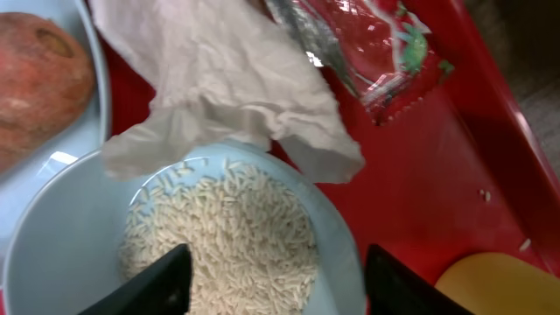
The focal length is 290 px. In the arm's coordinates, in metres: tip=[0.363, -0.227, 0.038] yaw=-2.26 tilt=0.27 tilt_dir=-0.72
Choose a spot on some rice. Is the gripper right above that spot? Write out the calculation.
Rice: pixel (236, 215)
Where the gripper would land: (277, 230)
Offset right in the picture ≈ -0.017 m
Offset up in the picture ≈ 0.005 m
Picture right, in the arm's axes = (cos(yaw), sin(yaw)) = (cos(-2.26), sin(-2.26)) = (-0.636, -0.772)
Picture up, in the arm's axes = (-sin(yaw), cos(yaw)) = (0.772, -0.636)
Move = offset right · picture right + offset up · picture up = -0.017 · (-0.636, -0.772) + 0.005 · (0.772, -0.636) = (0.015, 0.010) m
Goal = tip + move = (0.363, -0.227) + (0.015, 0.010) = (0.378, -0.217) m
Length of the move = √(0.015² + 0.010²) = 0.018 m
Lined up (within 0.02 m)? 0.018 < 0.02, so yes
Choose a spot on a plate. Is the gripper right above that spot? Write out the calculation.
Plate: pixel (80, 139)
Where the gripper would land: (277, 230)
Offset right in the picture ≈ -0.085 m
Offset up in the picture ≈ 0.035 m
Picture right, in the arm's axes = (cos(yaw), sin(yaw)) = (cos(-2.26), sin(-2.26)) = (-0.636, -0.772)
Picture up, in the arm's axes = (-sin(yaw), cos(yaw)) = (0.772, -0.636)
Move = offset right · picture right + offset up · picture up = -0.085 · (-0.636, -0.772) + 0.035 · (0.772, -0.636) = (0.081, 0.043) m
Goal = tip + move = (0.363, -0.227) + (0.081, 0.043) = (0.444, -0.184) m
Length of the move = √(0.081² + 0.043²) = 0.092 m
Lined up (within 0.02 m)? 0.092 ≥ 0.02, so no
